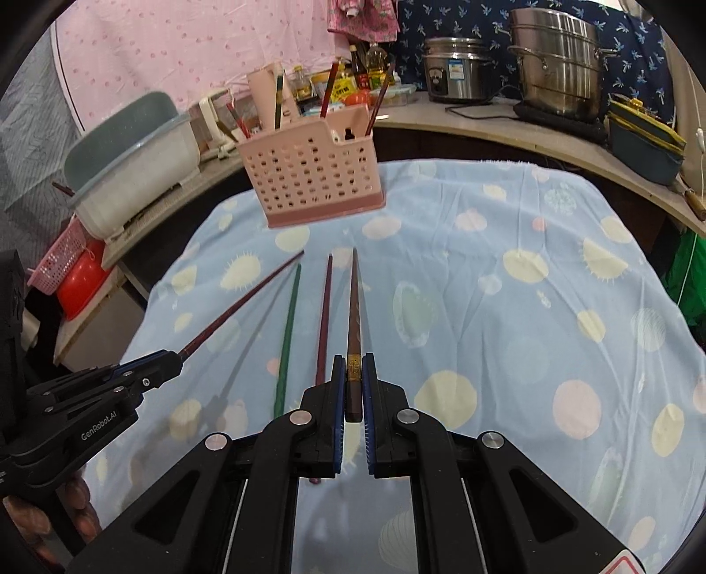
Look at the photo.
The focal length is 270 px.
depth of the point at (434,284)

25.5 cm.

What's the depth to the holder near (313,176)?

34.2 cm.

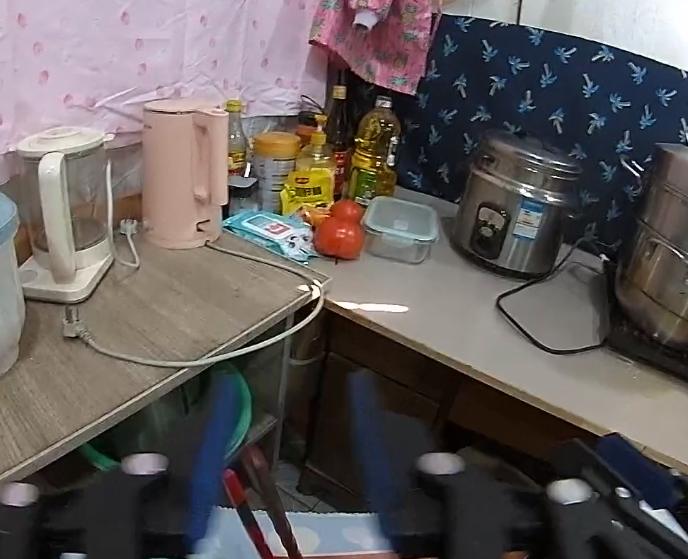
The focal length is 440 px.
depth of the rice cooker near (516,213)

78.3 cm.

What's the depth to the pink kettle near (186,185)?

66.6 cm.

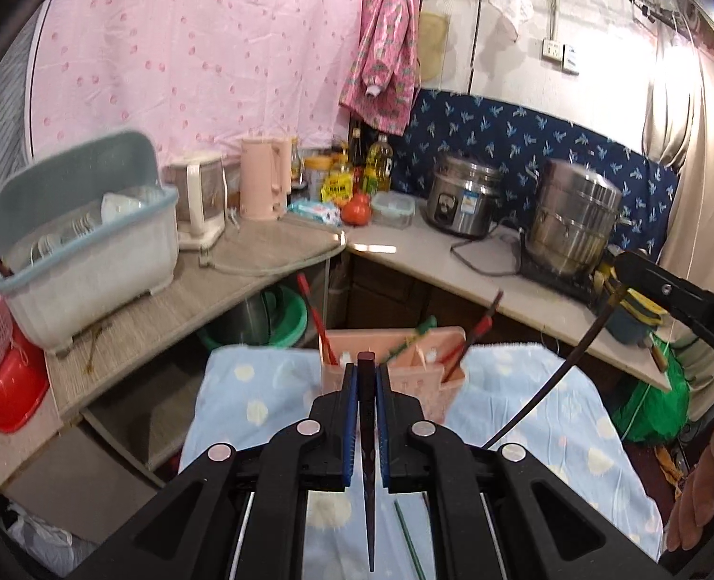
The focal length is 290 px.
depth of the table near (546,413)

39.7 cm.

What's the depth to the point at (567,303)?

68.9 cm.

